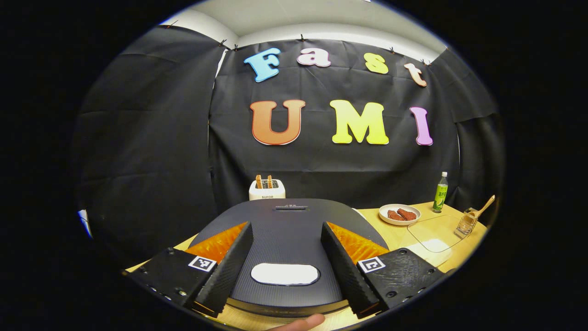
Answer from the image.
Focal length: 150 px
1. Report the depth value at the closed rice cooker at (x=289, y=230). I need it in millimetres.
159 millimetres
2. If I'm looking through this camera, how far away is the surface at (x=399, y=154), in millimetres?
642 millimetres
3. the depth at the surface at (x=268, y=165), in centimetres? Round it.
73 centimetres
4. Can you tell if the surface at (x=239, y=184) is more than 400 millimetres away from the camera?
yes
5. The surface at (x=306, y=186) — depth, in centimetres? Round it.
72 centimetres
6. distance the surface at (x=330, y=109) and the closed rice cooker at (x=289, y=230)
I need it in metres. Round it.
0.71 metres
